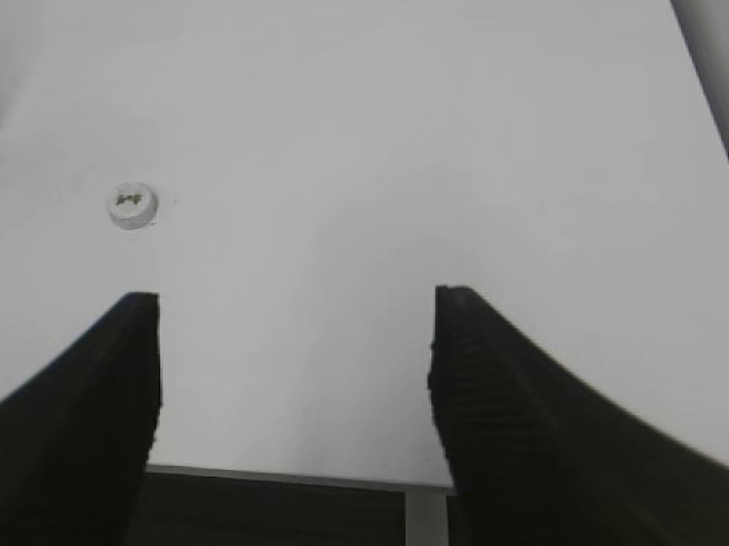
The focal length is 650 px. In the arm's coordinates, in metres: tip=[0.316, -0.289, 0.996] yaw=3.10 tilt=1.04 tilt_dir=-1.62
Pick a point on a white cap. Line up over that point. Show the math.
White cap: at (134, 204)
Going straight down, the gripper lands at: (283, 535)
Gap right in the picture ≈ -0.091 m
Gap up in the picture ≈ 0.181 m
Picture right, in the arm's axes = (cos(yaw), sin(yaw)) = (cos(3.10), sin(3.10)) = (-0.999, 0.042)
Picture up, in the arm's axes = (-sin(yaw), cos(yaw)) = (-0.042, -0.999)
Move = gap right × picture right + gap up × picture up = -0.091 × (-0.999, 0.042) + 0.181 × (-0.042, -0.999) = (0.083, -0.185) m
New position = tip + move = (0.316, -0.289) + (0.083, -0.185) = (0.399, -0.474) m
Length of the move = √(0.083² + (-0.185)²) = 0.203 m
Lined up to begin with (within 0.02 m)? 0.203 ≥ 0.02, so no
